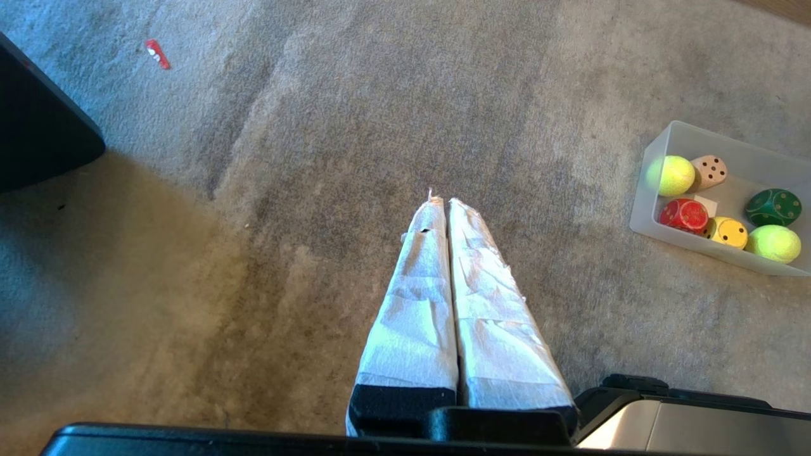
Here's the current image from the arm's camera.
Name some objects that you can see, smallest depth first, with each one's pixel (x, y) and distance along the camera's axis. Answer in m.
1. black plastic object: [44, 135]; 0.568 m
2. yellow tennis ball: [780, 244]; 0.622 m
3. yellow die: [729, 231]; 0.630 m
4. red die: [689, 215]; 0.636 m
5. yellow tennis ball: [678, 176]; 0.638 m
6. green die: [781, 207]; 0.642 m
7. wooden die: [711, 171]; 0.651 m
8. clear plastic bin: [752, 169]; 0.689 m
9. red wrapper: [153, 47]; 0.717 m

